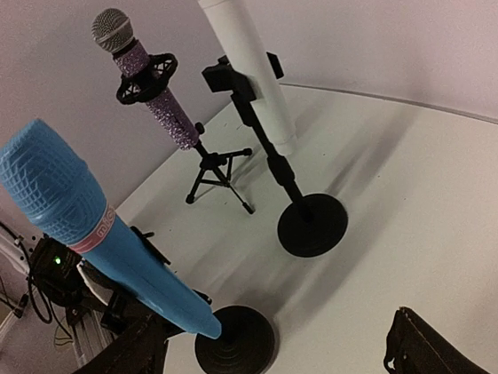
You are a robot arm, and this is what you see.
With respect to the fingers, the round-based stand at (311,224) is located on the right.
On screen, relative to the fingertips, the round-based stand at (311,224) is higher.
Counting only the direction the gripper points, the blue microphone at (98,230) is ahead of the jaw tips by 56 mm.
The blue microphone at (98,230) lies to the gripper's left.
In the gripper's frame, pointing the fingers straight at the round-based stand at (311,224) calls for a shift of 54 mm to the right and 176 mm down.
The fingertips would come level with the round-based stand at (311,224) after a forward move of 311 mm.
